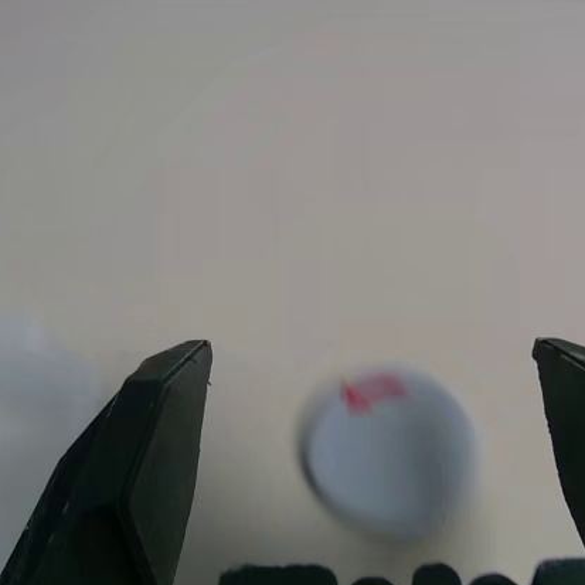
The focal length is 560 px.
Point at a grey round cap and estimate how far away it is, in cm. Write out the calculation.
Location: (390, 446)
Edge pixels: (298, 427), (469, 473)
Size in the image = √((469 - 298)² + (473 - 427)²) = 177 px
Real size ≈ 5.2 cm
Distance = focal length × real size / size in the image = 560 × 5.2 / 177 = 16.5 cm
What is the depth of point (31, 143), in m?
0.274
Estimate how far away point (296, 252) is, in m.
0.217
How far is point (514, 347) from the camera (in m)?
0.186
